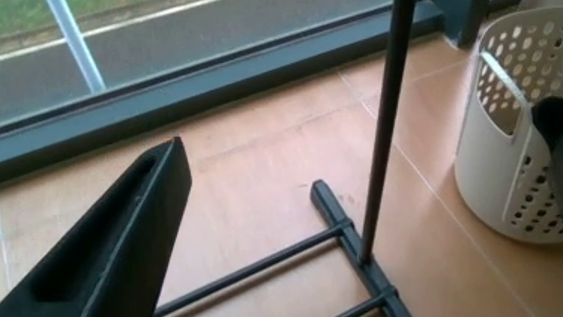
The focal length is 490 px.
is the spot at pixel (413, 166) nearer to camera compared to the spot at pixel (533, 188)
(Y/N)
N

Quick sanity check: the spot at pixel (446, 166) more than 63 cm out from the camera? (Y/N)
Y

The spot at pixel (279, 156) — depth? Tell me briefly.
About 109.2 cm from the camera.

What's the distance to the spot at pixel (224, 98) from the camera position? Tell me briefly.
It's 117.2 cm away.

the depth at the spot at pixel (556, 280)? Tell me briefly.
Depth: 86.9 cm.

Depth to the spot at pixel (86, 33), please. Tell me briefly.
The spot at pixel (86, 33) sits about 103.4 cm away.

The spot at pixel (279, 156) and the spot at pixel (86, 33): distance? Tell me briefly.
Close to 46.2 cm.

